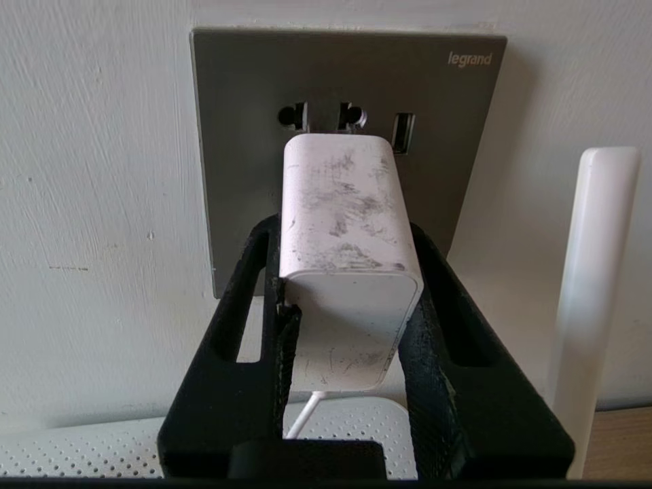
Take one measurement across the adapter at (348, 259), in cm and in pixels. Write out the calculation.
Actual size ≈ 3.0 cm
Opposite edges: (279, 271), (415, 248)
Size in the image = sqrt((415 - 279)^2 + (271 - 248)^2) = 138 px
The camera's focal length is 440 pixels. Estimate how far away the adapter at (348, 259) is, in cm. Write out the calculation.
Distance from the camera = focal length * actual size / size in the image = 440 * 3.0 / 138 = 9.6 cm
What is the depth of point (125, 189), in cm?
14.7
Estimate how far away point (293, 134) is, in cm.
13.3
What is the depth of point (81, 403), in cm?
20.3
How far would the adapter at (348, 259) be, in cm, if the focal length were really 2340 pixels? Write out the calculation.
Distance from the camera = focal length * actual size / size in the image = 2340 * 3.0 / 138 = 50.9 cm
